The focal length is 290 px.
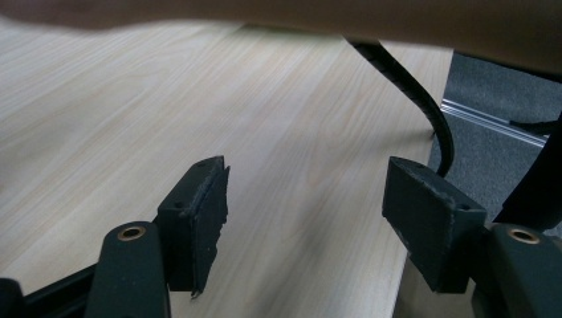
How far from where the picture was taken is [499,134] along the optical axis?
3.787ft

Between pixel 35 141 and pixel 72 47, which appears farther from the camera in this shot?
pixel 72 47

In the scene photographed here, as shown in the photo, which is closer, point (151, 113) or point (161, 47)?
point (151, 113)

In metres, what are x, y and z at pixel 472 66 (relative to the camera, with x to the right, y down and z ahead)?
(0.963, -0.465, 1.436)

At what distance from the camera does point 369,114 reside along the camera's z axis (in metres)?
0.24

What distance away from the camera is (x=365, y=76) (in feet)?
0.90

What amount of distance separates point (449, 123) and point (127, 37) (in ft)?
4.04

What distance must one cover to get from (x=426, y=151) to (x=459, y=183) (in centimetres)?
93.5

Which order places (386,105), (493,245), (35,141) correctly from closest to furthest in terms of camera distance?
(493,245), (35,141), (386,105)

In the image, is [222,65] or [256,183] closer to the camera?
[256,183]

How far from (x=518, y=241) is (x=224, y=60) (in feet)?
0.86

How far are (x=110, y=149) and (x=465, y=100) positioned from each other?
1454 mm

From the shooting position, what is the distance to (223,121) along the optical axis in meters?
0.23

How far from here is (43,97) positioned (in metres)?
0.23

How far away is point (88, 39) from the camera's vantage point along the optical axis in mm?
279

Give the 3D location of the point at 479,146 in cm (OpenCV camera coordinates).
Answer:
(76.8, -5.0, 110.8)

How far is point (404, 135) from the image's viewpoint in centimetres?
22.9

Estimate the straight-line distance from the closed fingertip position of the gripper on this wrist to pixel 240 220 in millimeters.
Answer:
78

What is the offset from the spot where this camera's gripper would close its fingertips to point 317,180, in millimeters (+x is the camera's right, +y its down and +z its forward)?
(15, 7, 84)

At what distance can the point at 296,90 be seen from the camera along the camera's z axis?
0.25 metres

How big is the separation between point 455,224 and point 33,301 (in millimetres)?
91

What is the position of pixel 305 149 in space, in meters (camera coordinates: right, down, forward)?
(0.018, -0.008, 0.214)

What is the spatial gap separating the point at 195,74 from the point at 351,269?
0.668ft

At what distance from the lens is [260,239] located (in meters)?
0.17

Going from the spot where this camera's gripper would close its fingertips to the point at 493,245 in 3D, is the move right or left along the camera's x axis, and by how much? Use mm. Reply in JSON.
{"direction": "right", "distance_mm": 38}

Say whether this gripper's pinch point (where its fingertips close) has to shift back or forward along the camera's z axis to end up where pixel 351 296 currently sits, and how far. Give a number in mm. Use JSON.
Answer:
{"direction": "forward", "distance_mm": 40}

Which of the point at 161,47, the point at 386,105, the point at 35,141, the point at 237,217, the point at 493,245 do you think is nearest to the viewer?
the point at 493,245
